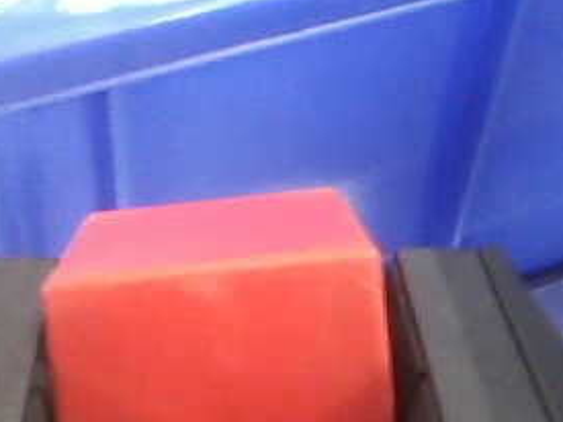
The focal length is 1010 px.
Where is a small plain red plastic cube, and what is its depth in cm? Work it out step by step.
Pixel: (220, 345)
Edges: (58, 413), (392, 383)
Size in pixels = sqrt((392 - 58)^2 + (413 - 383)^2) = 335 px
Physical size: about 3.3 cm
Depth = focal length * physical size / size in pixels = 1010 * 3.3 / 335 = 9.9 cm
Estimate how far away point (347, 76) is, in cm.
24.6
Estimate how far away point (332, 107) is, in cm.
25.2
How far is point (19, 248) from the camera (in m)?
0.251
